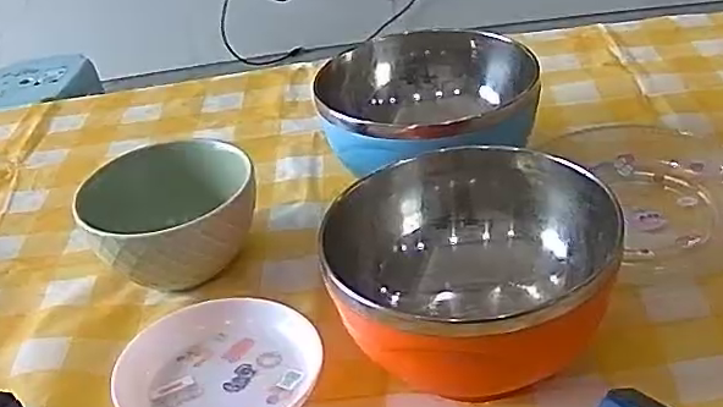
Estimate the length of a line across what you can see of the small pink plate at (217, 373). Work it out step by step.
Actual size: about 9.7 cm
Edges: (111, 374), (320, 374)
Apparent size = 320 - 111 = 209 px
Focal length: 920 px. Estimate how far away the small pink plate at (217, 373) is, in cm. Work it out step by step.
Depth = focal length * actual size / apparent size = 920 * 9.7 / 209 = 42.7 cm
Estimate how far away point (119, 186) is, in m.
0.500
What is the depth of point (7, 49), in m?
1.743
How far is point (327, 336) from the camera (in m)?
0.430
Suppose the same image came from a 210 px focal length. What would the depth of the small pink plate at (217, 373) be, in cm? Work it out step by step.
Depth = focal length * actual size / apparent size = 210 * 9.7 / 209 = 9.7 cm
